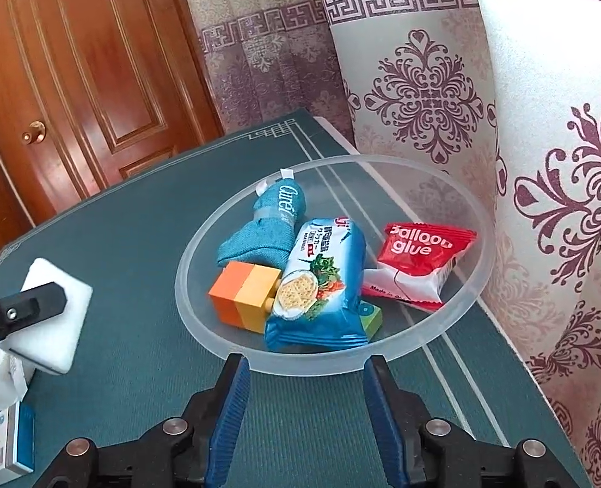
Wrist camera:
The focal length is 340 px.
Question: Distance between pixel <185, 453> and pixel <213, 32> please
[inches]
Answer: It's about 23.6 in.

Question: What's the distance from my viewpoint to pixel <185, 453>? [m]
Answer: The camera is 0.066 m from pixel <185, 453>.

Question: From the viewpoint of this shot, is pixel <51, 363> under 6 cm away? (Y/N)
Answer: N

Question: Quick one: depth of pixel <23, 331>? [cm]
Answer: Roughly 13.4 cm from the viewpoint.

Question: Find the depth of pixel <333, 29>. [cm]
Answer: It's roughly 31.3 cm from the lens.

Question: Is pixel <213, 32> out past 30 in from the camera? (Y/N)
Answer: N

